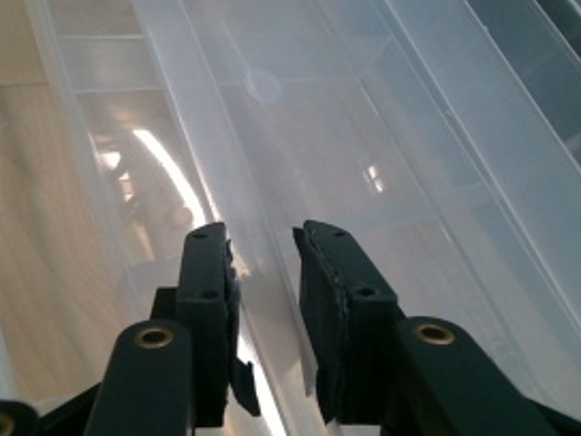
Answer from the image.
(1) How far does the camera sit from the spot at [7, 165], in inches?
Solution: 10.1 in
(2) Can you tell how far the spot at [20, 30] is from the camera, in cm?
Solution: 30.6 cm
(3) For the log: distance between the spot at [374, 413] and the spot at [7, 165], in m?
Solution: 0.262 m
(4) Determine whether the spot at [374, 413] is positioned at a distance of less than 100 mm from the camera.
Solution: Yes
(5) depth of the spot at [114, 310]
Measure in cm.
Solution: 24.8 cm
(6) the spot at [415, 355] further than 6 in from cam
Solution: No
